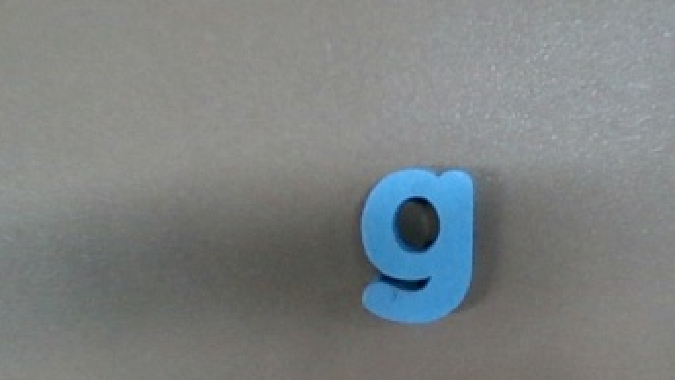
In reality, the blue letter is 0.02 m wide.
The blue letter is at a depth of 0.16 m.
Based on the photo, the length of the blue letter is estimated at 0.03 m.
